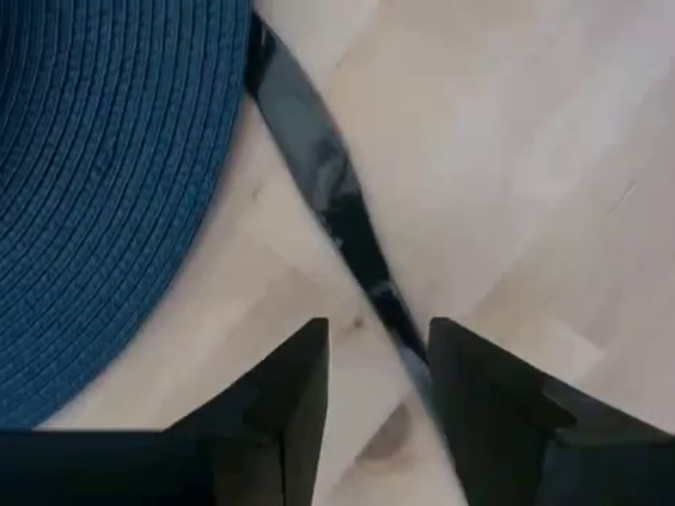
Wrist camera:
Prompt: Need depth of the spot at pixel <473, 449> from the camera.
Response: roughly 0.080 m

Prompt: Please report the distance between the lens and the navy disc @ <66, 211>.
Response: roughly 0.158 m

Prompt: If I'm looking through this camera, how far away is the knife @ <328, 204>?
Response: roughly 0.158 m

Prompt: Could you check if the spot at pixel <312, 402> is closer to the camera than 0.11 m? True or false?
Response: true

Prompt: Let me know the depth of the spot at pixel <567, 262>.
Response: roughly 0.157 m

